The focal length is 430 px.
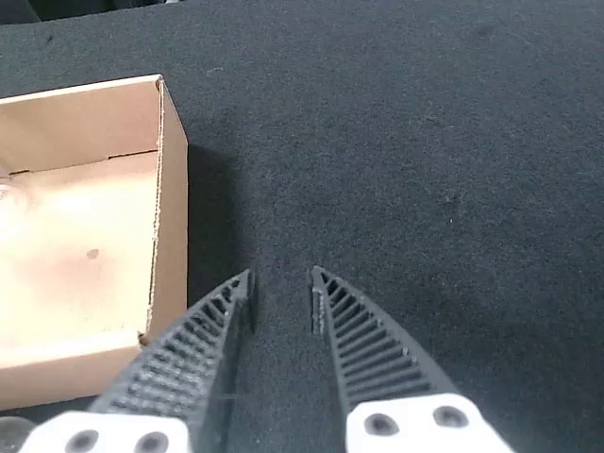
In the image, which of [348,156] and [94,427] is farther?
[348,156]

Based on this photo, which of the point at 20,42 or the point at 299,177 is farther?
the point at 20,42

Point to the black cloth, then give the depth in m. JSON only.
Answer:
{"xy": [426, 142], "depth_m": 0.261}

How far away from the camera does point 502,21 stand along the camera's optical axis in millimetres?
317

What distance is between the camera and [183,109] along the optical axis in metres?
0.30

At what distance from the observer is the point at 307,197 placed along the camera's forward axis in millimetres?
247

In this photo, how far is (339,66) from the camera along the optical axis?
1.009ft

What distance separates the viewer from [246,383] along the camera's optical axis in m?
0.19

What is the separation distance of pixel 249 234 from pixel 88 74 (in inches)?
8.12

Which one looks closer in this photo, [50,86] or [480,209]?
[480,209]

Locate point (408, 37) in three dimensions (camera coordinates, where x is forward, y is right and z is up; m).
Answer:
(0.317, 0.082, 0.136)

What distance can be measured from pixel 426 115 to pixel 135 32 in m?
0.25

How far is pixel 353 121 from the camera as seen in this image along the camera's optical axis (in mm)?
277

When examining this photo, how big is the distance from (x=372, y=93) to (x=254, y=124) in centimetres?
8.2

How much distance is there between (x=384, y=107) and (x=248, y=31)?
13.7cm

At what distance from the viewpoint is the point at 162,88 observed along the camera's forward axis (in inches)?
9.13

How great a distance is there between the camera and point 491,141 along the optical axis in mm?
256

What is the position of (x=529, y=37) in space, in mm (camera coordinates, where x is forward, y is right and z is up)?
(304, 165, 131)
